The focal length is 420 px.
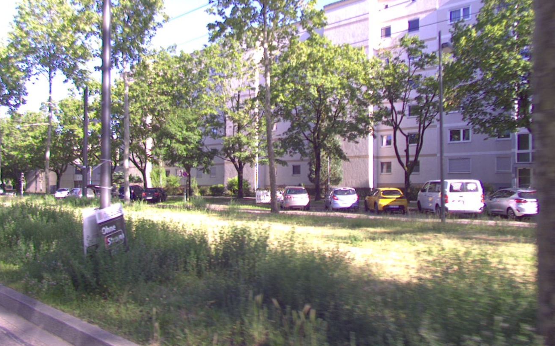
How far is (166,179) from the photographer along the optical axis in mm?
65769

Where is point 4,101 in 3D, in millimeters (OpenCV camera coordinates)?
(-28222, -7192, 43133)

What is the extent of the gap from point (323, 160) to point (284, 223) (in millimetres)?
28569

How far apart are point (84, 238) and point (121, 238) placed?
0.73 m

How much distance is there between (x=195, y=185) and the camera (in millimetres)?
55423

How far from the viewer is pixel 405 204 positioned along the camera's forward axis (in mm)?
23470

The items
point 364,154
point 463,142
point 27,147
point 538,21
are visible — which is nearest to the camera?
point 538,21

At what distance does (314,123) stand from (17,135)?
63385mm

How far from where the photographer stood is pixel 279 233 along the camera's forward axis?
10.9 meters

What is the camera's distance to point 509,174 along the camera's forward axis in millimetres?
37221

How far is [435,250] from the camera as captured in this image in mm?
8095

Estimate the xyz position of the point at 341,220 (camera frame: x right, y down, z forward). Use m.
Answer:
(2.23, 1.63, 14.95)

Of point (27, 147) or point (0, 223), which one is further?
point (27, 147)

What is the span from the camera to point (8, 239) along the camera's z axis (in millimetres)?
8312

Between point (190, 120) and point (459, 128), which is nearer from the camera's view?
point (190, 120)

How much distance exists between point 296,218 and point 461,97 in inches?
559

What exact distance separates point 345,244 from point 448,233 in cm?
348

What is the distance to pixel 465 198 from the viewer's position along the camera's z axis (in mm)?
20375

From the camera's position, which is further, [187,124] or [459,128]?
[459,128]

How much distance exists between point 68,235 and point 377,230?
787cm

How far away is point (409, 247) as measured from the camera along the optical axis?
8.66 meters

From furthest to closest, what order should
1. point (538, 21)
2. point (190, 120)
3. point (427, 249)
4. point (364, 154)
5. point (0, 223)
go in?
point (364, 154) → point (190, 120) → point (0, 223) → point (427, 249) → point (538, 21)

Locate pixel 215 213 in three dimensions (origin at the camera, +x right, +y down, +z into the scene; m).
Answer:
(-2.78, 1.77, 18.86)
